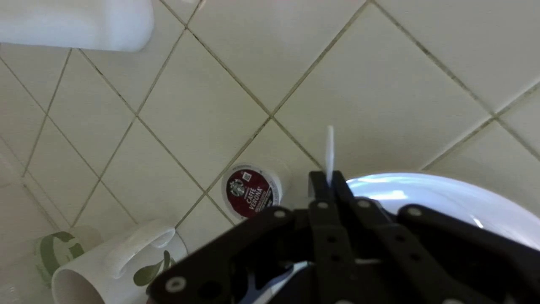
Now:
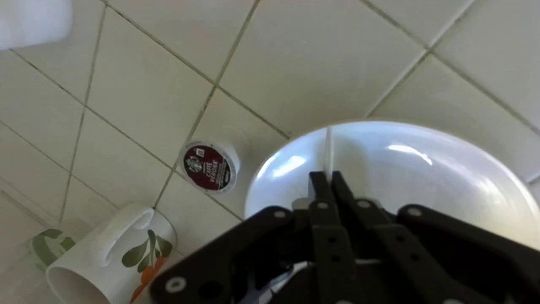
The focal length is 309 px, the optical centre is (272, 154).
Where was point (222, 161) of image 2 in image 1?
[268, 189]
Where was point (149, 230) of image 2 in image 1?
[165, 251]
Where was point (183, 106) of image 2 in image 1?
[233, 131]
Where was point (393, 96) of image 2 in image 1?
[451, 155]
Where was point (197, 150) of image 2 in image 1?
[244, 174]
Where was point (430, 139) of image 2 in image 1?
[488, 203]
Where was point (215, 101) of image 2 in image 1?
[266, 132]
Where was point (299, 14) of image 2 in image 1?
[369, 63]
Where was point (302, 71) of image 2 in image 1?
[361, 117]
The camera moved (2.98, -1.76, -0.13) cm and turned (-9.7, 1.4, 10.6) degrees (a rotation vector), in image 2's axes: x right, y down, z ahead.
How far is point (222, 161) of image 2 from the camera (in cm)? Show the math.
Same point in image 1: (268, 189)
Lens distortion: small
Without the rotation = (268, 189) rotated by (9.7, -1.4, -10.6) degrees = (262, 138)
Disparity in x = 262 - 222 = 40 px
Pixels from centre = 262 - 272 = -10 px
Depth = (focal length * move right - pixels from centre * move ahead) / disparity = (309 * 2.98 - (-10) * (-0.13)) / 40 = (920.82 - 1.3) / 40 = 919.52 / 40 = 23.0 cm
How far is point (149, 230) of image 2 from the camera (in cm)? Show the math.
Same point in image 1: (165, 251)
Lens distortion: small
Without the rotation = (165, 251) rotated by (9.7, -1.4, -10.6) degrees = (176, 215)
Disparity in x = 176 - 149 = 27 px
Pixels from centre = 176 - 272 = -96 px
Depth = (focal length * move right - pixels from centre * move ahead) / disparity = (309 * 2.98 - (-96) * (-0.13)) / 27 = (920.82 - 12.48) / 27 = 908.34 / 27 = 33.6 cm
